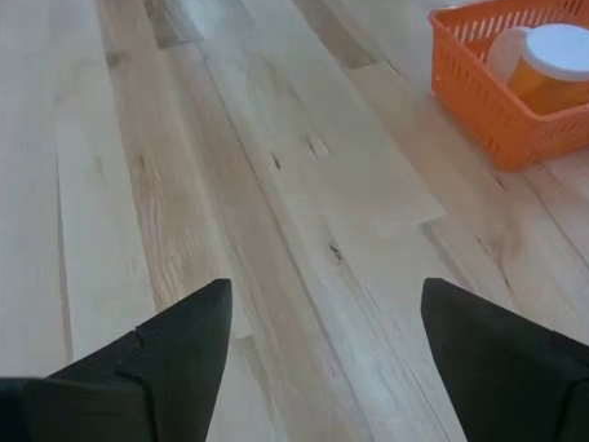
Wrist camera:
> Identify whichever of the point at <79, 51> and the point at <571, 89> lies farther from the camera.
[A] the point at <571, 89>
[B] the point at <79, 51>
B
> Is the point at <504, 425> further away from the camera than the point at <292, 215>?
[A] No
[B] Yes
A
> Quick check: how far is the point at <74, 102> from the point at <571, 89>?
[A] 24.9 in
[B] 13.0 in
[C] 47.5 in
B
> please estimate depth for the point at <443, 402>
[A] 3.6 in
[B] 7.5 in
B
> How far away does the point at <377, 319> sit from the point where this was shot?
[A] 5.5 in
[B] 8.4 in
B
> Along the viewing direction, how far away is the point at <74, 102>?
[A] 22.9 in
[B] 42.6 in
[C] 6.6 in
[D] 12.3 in
D
> Length of the straight line joining the point at <79, 51> and the point at <292, 215>?
[A] 5.1 in
[B] 9.8 in
B
